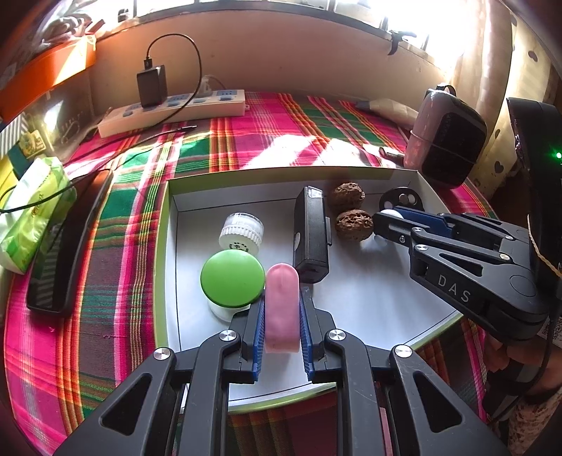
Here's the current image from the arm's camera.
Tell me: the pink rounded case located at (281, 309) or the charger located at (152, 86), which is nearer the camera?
The pink rounded case.
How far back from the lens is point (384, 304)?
Approximately 13.9 centimetres.
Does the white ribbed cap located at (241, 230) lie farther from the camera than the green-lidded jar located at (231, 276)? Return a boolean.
True
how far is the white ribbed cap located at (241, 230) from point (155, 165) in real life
Approximately 15.3 centimetres.
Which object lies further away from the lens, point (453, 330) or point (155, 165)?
Point (155, 165).
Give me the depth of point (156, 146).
Approximately 22.4 centimetres.
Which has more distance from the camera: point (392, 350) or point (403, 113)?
Point (403, 113).
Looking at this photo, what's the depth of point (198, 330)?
Approximately 11.4 centimetres.
